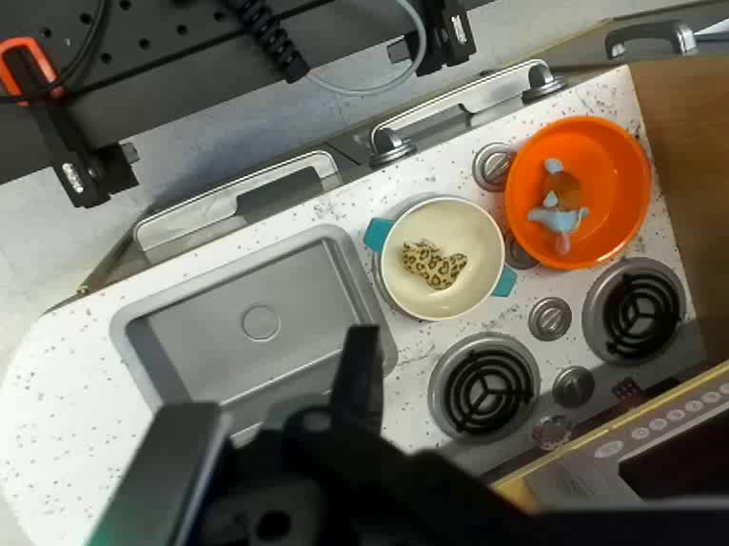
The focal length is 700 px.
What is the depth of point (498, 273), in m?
0.725
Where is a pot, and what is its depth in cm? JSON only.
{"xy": [457, 224], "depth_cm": 73.1}
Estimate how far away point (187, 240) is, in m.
0.782
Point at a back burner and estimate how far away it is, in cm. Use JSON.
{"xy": [483, 387], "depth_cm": 82.2}
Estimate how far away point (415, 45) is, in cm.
54.8
